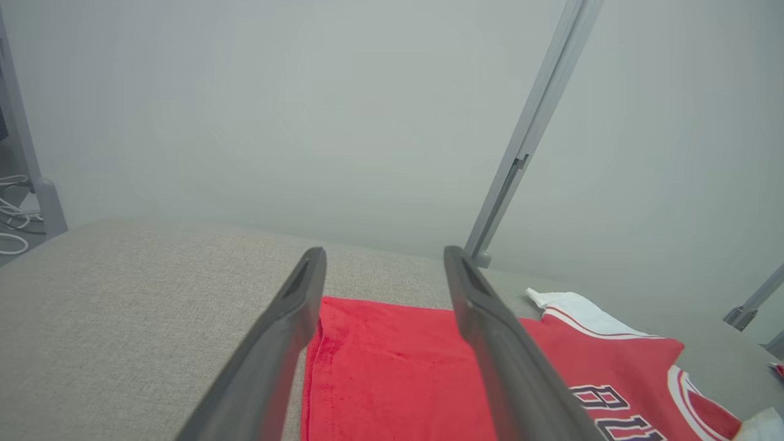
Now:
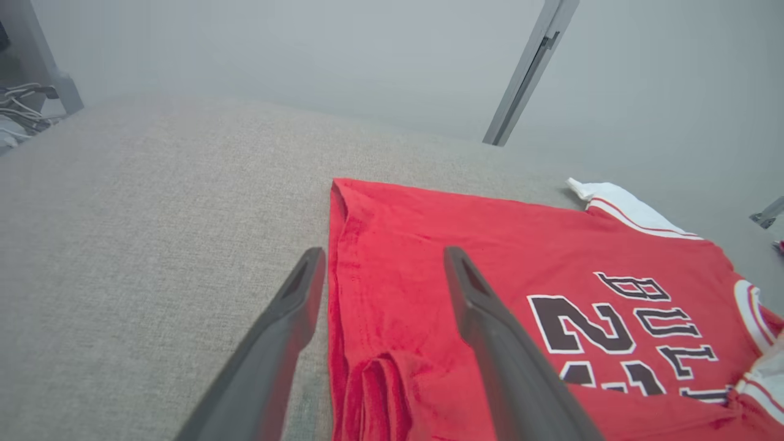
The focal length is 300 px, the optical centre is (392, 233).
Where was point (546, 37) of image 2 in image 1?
[517, 158]
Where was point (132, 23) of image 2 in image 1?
[124, 142]
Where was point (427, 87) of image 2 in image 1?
[409, 202]
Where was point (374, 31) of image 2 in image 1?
[358, 155]
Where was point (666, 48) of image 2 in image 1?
[626, 167]
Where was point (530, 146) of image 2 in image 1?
[511, 252]
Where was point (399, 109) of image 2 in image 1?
[382, 221]
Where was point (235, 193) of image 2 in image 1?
[190, 378]
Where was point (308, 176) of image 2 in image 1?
hidden
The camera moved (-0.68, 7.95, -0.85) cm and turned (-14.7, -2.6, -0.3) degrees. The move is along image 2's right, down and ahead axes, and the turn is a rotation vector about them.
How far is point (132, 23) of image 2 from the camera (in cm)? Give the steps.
In image 1: (124, 142)
Lens distortion: too large to triangulate
Depth by eye ~ 54.5 cm
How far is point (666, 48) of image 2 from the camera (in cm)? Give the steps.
In image 1: (626, 167)
Lens distortion: too large to triangulate
Depth by eye ~ 61.3 cm
